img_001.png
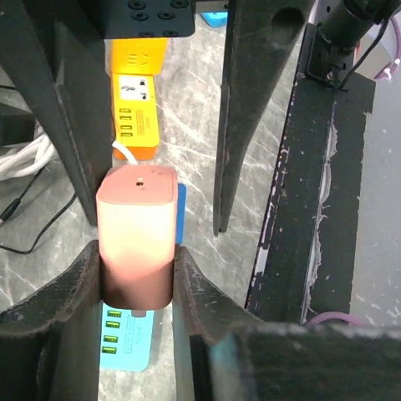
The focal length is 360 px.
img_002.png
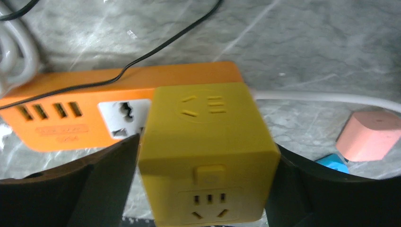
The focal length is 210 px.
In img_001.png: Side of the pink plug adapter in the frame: left.
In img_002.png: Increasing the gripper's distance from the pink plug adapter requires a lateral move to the left.
